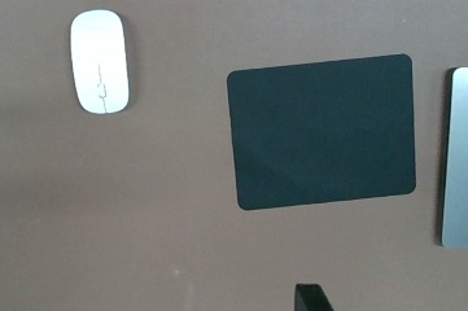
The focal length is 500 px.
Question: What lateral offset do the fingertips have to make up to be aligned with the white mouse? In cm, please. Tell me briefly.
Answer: 8.2 centimetres left or so.

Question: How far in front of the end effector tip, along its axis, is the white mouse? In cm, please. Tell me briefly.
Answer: 39.5 centimetres.

